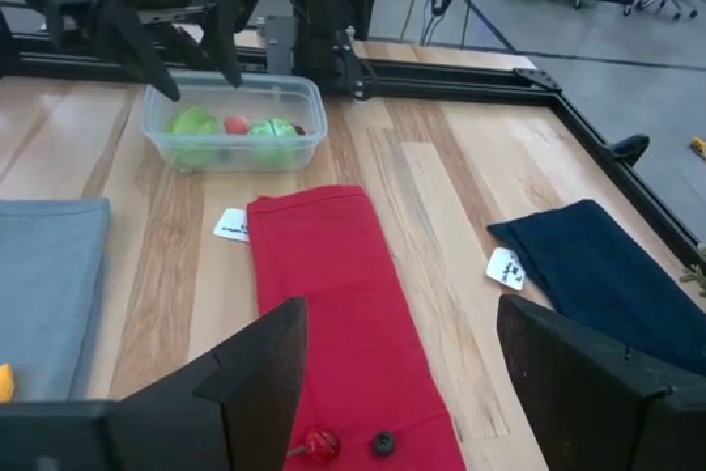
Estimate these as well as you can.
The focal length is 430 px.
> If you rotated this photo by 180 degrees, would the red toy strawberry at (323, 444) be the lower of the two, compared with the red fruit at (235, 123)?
no
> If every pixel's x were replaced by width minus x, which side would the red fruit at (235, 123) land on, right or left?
right
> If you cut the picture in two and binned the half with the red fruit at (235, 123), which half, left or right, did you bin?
left
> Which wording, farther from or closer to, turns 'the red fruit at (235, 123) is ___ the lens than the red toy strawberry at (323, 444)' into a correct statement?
farther from
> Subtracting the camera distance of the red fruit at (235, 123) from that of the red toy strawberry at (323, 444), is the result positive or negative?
negative
